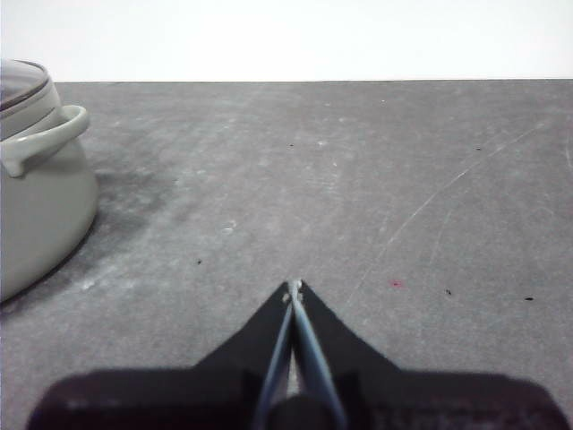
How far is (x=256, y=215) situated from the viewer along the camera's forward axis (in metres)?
0.387

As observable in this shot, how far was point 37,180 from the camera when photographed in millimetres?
285

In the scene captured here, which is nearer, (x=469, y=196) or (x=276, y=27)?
(x=469, y=196)

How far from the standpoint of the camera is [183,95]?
28.55 inches

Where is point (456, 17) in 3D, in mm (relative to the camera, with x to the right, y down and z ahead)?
(256, -310, 640)

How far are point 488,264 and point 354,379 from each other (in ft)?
0.929

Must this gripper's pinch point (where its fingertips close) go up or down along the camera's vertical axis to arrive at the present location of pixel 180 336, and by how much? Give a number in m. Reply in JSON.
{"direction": "down", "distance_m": 0.056}

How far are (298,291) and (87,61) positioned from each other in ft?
2.837

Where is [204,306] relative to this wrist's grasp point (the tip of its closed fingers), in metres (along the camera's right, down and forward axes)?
(-0.064, 0.041, 0.158)

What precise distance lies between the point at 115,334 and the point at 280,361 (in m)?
0.219

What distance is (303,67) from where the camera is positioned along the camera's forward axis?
74.0 cm

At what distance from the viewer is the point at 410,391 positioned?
0.054 metres

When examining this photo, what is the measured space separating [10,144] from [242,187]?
217mm

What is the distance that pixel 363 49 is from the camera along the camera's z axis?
698mm

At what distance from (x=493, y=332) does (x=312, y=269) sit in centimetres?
13.1

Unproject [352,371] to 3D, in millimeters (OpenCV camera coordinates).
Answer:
(11, 30, 77)

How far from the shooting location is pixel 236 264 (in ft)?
1.077

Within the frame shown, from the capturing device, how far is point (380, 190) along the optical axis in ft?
1.339

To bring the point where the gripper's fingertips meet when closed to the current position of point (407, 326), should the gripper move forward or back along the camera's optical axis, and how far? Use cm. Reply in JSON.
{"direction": "forward", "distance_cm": 13.2}

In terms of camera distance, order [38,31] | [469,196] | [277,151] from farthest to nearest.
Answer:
[38,31]
[277,151]
[469,196]

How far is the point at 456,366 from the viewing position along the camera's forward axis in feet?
0.785

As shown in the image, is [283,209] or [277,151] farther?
[277,151]

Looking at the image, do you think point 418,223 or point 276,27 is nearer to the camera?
point 418,223

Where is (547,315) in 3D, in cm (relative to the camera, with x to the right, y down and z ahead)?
(16.5, 6.7, 26.4)

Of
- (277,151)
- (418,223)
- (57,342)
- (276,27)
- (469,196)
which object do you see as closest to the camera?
(57,342)

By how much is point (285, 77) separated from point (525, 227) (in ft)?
1.765

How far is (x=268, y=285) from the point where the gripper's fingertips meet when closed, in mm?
176
